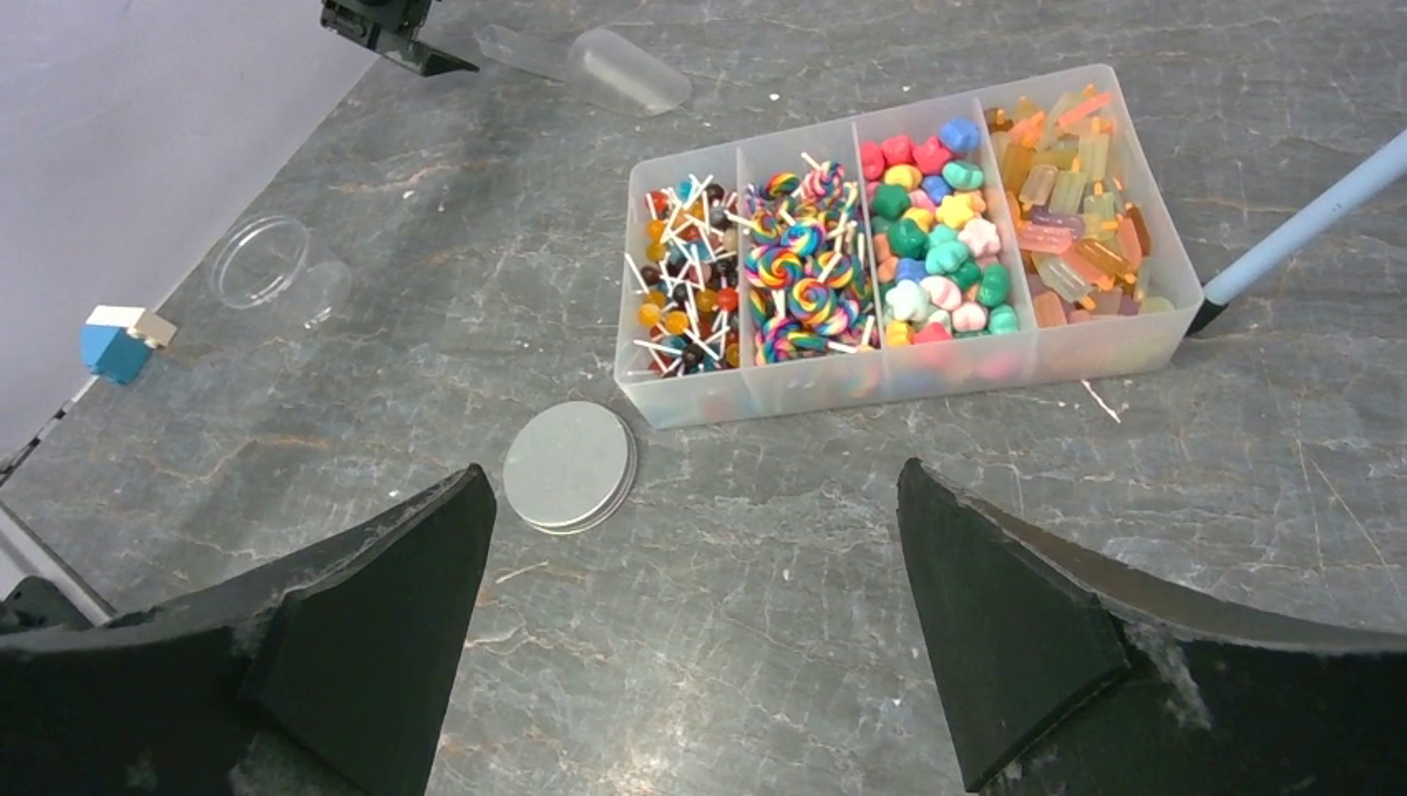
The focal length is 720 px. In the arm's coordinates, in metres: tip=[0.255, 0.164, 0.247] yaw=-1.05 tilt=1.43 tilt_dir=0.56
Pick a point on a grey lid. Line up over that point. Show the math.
Grey lid: pixel (569, 465)
Going straight down, the gripper lands at: (834, 674)
Offset right in the image ≈ -0.143 m
Offset up in the image ≈ 0.124 m
Image right, in the arm's axes = (cos(yaw), sin(yaw)) = (cos(-1.05), sin(-1.05)) = (0.498, -0.867)
Image up, in the arm's axes = (-sin(yaw), cos(yaw)) = (0.867, 0.498)
Move = offset right × image right + offset up × image up = -0.143 × (0.498, -0.867) + 0.124 × (0.867, 0.498) = (0.036, 0.186) m
Target = tip + move = (0.255, 0.164) + (0.036, 0.186) = (0.291, 0.350) m
Distance to move = √(0.036² + 0.186²) = 0.189 m
Lined up to begin with (within 0.02 m)? 0.189 ≥ 0.02, so no
